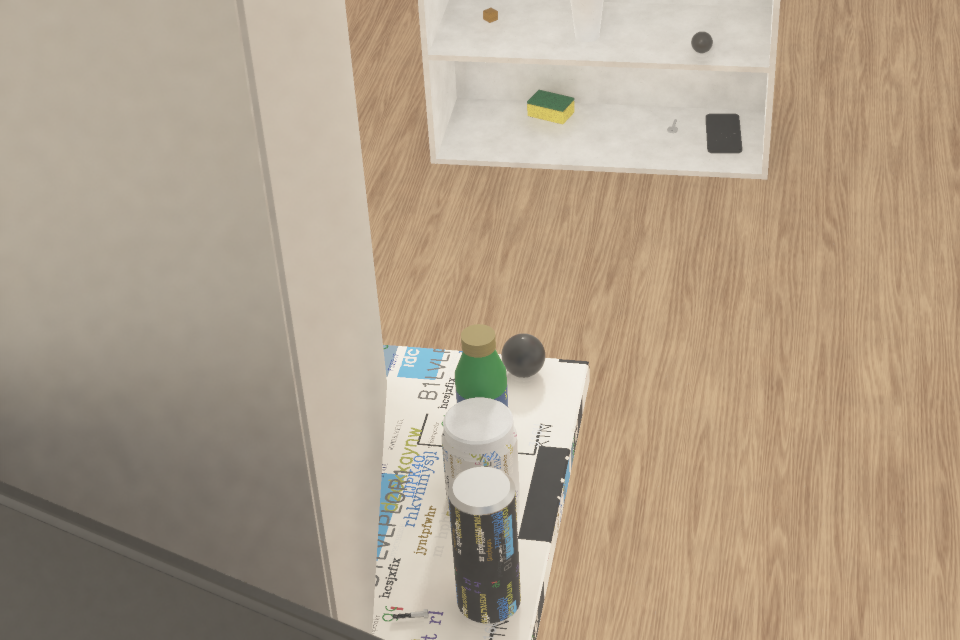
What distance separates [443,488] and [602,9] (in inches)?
82.34

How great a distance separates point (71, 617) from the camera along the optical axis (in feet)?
2.971

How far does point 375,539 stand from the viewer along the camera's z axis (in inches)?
54.64

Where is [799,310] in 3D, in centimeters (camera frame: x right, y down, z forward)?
(58.4, -1.7, 295.9)

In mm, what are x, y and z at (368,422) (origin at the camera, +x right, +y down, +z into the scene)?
(-94, 87, 1370)

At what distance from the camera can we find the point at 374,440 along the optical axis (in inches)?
55.79

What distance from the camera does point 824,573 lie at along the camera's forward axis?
8.045 ft

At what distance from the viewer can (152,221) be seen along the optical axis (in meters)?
0.888

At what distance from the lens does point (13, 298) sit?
36.23 inches

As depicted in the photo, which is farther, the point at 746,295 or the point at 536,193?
the point at 536,193

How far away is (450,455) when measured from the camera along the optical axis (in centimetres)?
138.1

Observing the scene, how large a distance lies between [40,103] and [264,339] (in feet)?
0.619

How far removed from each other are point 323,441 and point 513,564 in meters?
0.292

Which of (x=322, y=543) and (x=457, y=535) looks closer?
(x=322, y=543)

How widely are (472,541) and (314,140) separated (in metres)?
0.361

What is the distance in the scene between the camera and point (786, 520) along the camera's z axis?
100.13 inches

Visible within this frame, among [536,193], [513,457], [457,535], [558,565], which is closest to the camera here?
[457,535]
